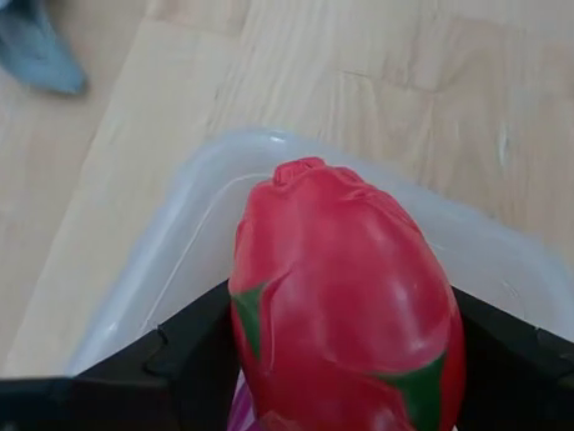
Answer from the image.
jaw tip to the red fruit seen at x=342, y=326 distance: 4.0cm
